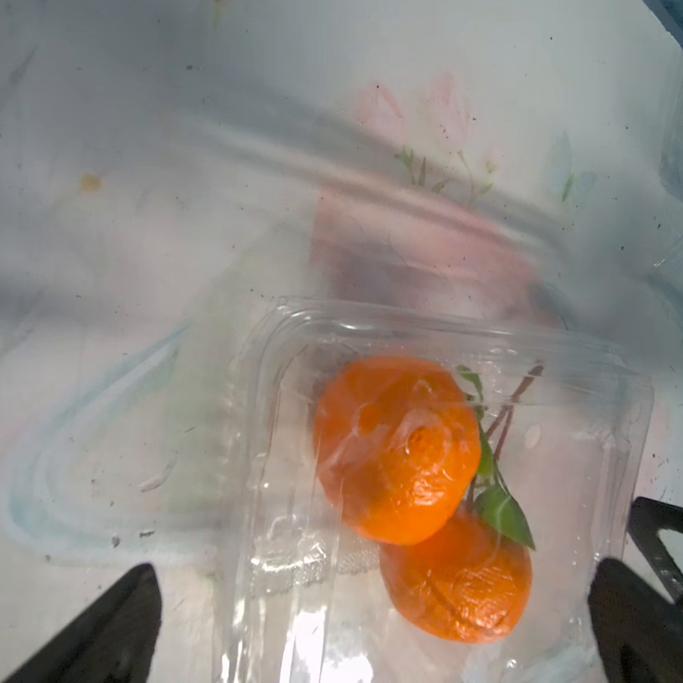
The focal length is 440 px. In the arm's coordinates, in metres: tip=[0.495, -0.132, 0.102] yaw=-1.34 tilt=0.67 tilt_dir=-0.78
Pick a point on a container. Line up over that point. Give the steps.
Container: at (278, 321)
Going straight down, the gripper lands at: (248, 433)
Error right in the picture ≈ 0.013 m
Error up in the picture ≈ 0.038 m
Picture right, in the arm's axes = (cos(yaw), sin(yaw)) = (cos(-1.34), sin(-1.34)) = (0.229, -0.973)
Picture up, in the arm's axes = (-sin(yaw), cos(yaw)) = (0.973, 0.229)
Move = error right × picture right + error up × picture up = 0.013 × (0.229, -0.973) + 0.038 × (0.973, 0.229) = (0.040, -0.004) m
Target = tip + move = (0.495, -0.132) + (0.040, -0.004) = (0.535, -0.136) m
Distance to move = √(0.040² + (-0.004)²) = 0.040 m
Already lined up (within 0.02 m)? 0.040 ≥ 0.02, so no
